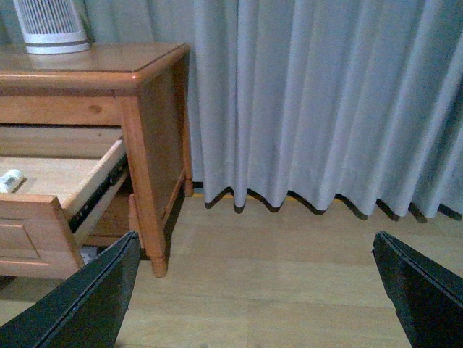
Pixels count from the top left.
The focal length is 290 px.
The forward distance from the fingertips along the gripper's pointing direction to the drawer at <37, 214> is 7 inches.
To line the gripper up with the drawer at <37, 214>, it needs to move 9 inches left.
